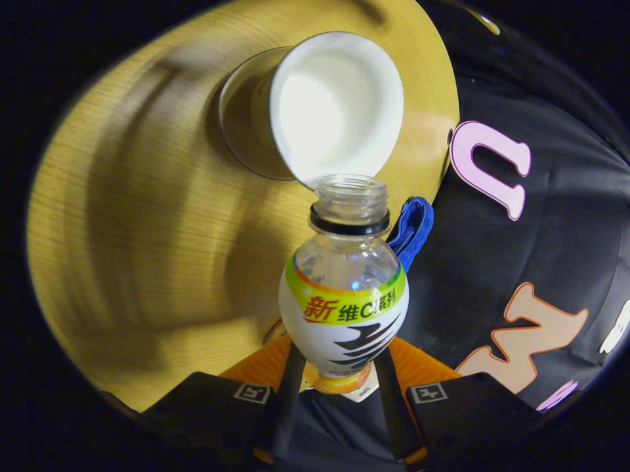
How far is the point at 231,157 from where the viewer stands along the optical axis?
0.369 ft

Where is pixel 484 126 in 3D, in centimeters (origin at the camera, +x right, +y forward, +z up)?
(54.2, 43.2, 42.9)

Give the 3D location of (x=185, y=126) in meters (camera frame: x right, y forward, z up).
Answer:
(-0.072, 0.081, 0.066)

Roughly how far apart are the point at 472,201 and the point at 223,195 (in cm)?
64.6

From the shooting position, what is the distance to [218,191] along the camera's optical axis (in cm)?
11.8

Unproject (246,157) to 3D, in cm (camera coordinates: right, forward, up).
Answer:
(-4.0, 10.9, 5.0)

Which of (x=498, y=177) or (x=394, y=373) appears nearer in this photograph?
(x=394, y=373)

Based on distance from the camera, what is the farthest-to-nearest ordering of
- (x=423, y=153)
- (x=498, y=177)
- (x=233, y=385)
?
1. (x=498, y=177)
2. (x=423, y=153)
3. (x=233, y=385)

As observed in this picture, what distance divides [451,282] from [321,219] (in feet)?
1.871

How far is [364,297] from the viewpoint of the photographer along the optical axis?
74mm

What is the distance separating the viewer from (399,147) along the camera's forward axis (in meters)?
0.244

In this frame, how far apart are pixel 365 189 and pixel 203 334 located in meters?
0.189

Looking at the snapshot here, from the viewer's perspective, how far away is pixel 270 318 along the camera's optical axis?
221 mm

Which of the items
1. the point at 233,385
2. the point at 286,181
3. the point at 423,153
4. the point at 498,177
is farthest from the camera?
the point at 498,177

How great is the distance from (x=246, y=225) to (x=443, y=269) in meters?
0.557

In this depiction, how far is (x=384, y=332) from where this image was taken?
8.0 cm

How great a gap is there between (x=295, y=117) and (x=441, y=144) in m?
0.455

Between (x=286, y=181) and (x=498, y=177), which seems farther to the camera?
(x=498, y=177)

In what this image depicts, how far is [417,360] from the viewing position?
3.43 inches

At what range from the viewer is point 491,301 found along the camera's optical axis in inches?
15.53

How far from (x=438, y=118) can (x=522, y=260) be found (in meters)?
0.478

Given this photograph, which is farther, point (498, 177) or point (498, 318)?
point (498, 177)

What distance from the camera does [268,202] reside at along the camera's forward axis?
150mm
